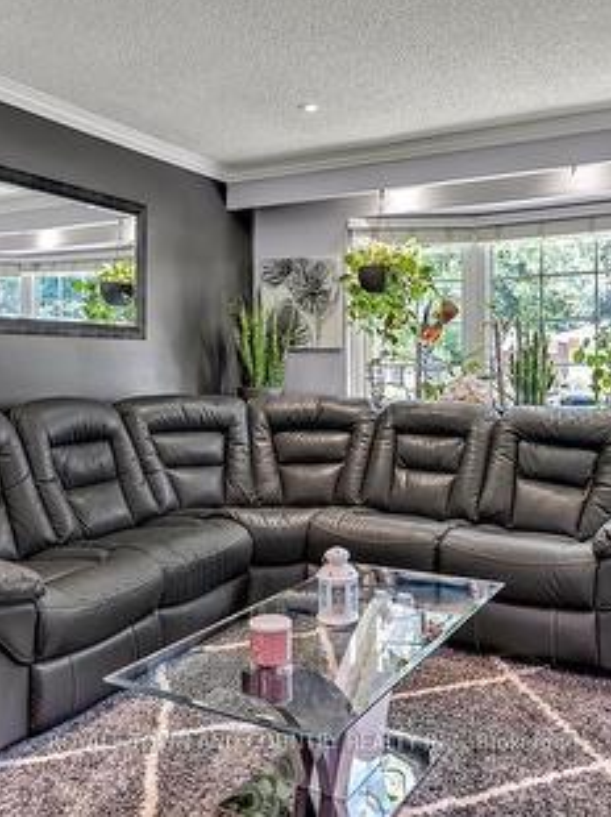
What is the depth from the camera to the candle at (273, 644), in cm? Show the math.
Edges: (270, 613), (270, 668)
Physical size across the view ≈ 14.9 cm
Size in pixels = 668 − 613 = 55 px
Focal length ≈ 740 px
Depth = focal length × physical size ÷ size in pixels = 740 × 14.9 ÷ 55 = 200.5 cm
